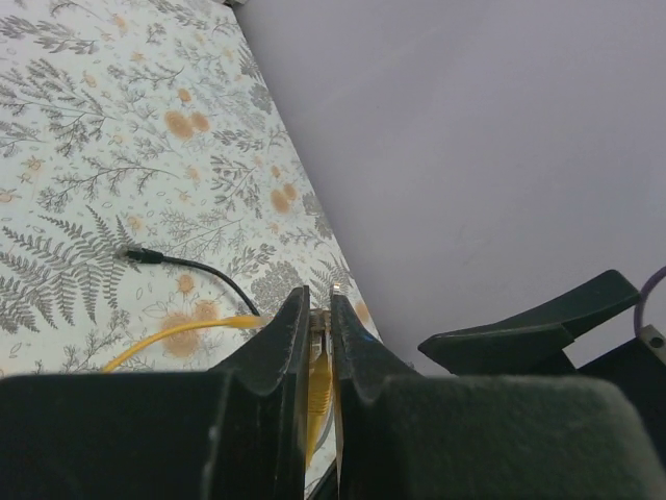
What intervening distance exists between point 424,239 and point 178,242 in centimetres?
41.3

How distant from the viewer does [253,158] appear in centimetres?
61.1

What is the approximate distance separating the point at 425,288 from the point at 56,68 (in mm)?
594

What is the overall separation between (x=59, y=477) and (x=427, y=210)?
2.251 ft

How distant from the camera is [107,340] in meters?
0.349

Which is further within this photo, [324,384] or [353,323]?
[324,384]

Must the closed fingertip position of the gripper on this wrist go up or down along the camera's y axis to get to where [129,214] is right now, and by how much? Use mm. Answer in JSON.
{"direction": "up", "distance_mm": 58}

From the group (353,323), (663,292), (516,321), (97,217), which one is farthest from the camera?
(663,292)

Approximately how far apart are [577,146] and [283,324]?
1.981ft

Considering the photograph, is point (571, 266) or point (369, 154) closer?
point (571, 266)

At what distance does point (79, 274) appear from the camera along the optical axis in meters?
0.349

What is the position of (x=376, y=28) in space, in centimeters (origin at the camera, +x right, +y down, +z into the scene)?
(8.3, -36.2, 65.3)

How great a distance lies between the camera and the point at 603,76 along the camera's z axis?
0.531 m

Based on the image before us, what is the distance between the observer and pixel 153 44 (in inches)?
20.61

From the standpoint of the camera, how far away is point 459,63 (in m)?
0.608

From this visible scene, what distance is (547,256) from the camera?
2.005 ft

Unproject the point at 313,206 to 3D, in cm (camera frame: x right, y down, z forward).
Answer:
(-1.9, -8.0, 70.2)

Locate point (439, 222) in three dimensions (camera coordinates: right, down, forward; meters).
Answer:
(0.190, -0.052, 0.676)

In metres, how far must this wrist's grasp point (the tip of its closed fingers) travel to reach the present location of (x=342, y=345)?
0.055

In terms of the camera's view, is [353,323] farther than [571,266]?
No

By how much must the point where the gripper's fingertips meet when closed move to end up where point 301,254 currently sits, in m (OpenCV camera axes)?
(-0.034, -0.017, 0.472)

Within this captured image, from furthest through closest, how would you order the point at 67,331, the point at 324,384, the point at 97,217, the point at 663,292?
the point at 663,292, the point at 97,217, the point at 67,331, the point at 324,384

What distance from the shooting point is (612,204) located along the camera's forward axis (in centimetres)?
55.5

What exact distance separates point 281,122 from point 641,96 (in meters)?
0.521

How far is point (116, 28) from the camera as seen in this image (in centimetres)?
48.1

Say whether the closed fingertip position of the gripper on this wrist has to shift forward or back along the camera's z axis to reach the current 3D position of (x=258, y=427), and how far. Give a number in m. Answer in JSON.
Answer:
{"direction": "back", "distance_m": 0.102}
